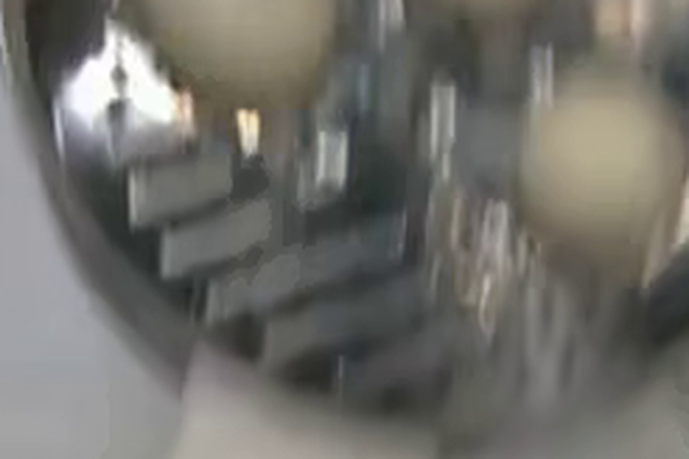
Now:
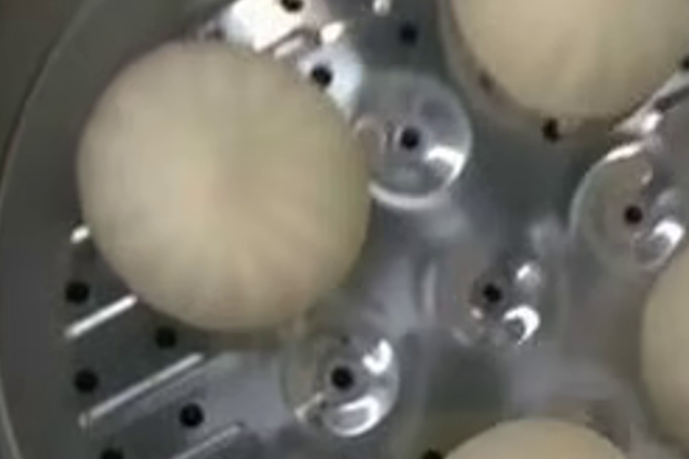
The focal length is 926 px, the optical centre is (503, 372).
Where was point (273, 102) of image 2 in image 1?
out of view
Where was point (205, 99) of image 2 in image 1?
out of view
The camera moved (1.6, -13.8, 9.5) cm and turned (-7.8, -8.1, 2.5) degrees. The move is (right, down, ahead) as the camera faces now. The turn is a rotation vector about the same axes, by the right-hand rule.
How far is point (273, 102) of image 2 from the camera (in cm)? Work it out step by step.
In image 1: out of view, so can't triangulate
Estimated depth ≈ 22.2 cm
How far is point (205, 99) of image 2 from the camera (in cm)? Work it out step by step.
In image 1: out of view, so can't triangulate
Estimated depth ≈ 21.5 cm
